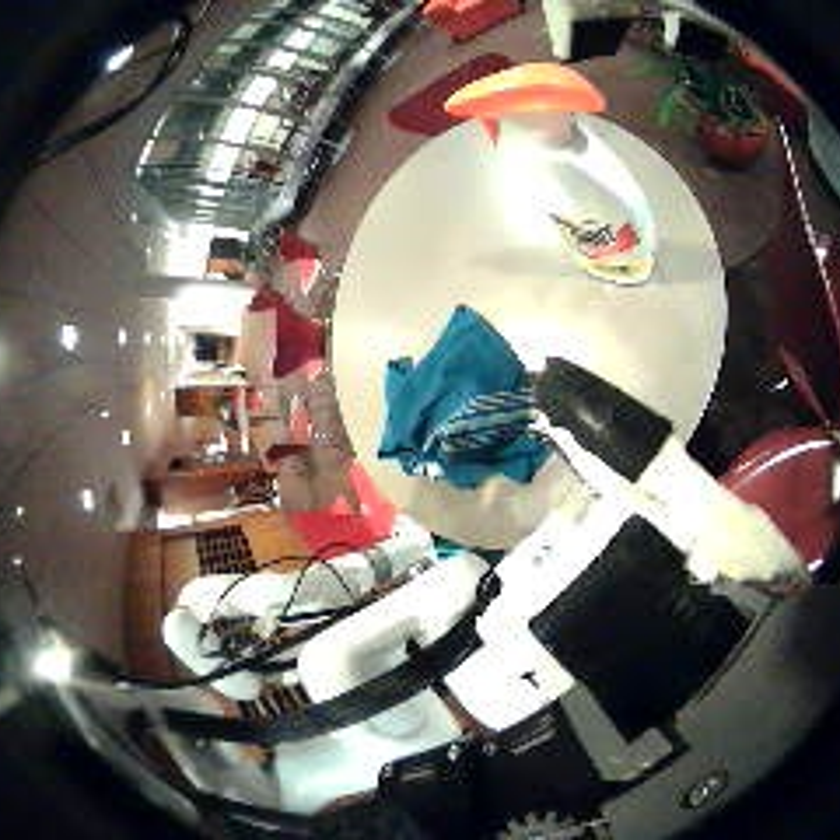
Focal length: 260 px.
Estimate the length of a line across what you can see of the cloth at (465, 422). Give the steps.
Actual size: about 28.8 cm
Edges: (460, 485), (475, 317)
Apparent size = sqrt((475 - 460)^2 + (485 - 317)^2) = 169 px
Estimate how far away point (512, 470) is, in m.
0.382
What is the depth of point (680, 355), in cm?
23.7
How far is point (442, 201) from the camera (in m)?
0.479
